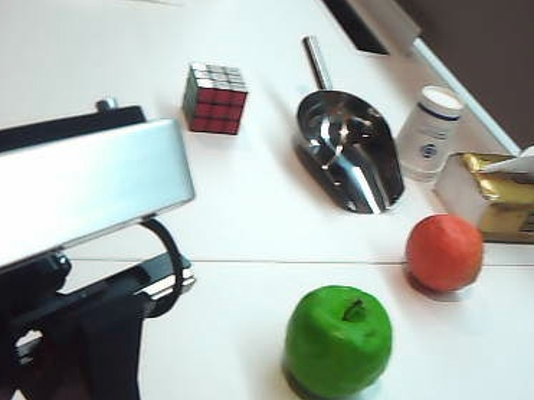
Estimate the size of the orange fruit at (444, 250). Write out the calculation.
Real size: about 7.1 cm
Endpoints: (444, 215), (444, 291)
Size in the image = 291 - 215 = 76 px
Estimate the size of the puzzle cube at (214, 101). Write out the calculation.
Real size: about 7.5 cm
Endpoints: (210, 132), (219, 66)
Size in the image = sqrt((219 - 210)^2 + (132 - 66)^2) = 67 px
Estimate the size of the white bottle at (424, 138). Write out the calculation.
Real size: about 11.6 cm
Endpoints: (411, 178), (442, 87)
Size in the image = sqrt((442 - 411)^2 + (178 - 87)^2) = 96 px
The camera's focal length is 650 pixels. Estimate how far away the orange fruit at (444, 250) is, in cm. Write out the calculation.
Depth = focal length * real size / size in the image = 650 * 7.1 / 76 = 60.7 cm
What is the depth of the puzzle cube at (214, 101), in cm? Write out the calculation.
Depth = focal length * real size / size in the image = 650 * 7.5 / 67 = 72.8 cm
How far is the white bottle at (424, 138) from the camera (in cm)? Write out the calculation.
Depth = focal length * real size / size in the image = 650 * 11.6 / 96 = 78.5 cm
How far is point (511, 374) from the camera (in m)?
0.577
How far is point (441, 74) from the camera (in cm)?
111.0
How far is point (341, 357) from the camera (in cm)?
45.4
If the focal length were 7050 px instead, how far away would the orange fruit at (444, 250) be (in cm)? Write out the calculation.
Depth = focal length * real size / size in the image = 7050 * 7.1 / 76 = 658.6 cm
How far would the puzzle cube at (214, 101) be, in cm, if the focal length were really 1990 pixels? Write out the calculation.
Depth = focal length * real size / size in the image = 1990 * 7.5 / 67 = 222.8 cm
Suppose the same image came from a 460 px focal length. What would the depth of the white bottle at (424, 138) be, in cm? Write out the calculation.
Depth = focal length * real size / size in the image = 460 * 11.6 / 96 = 55.6 cm
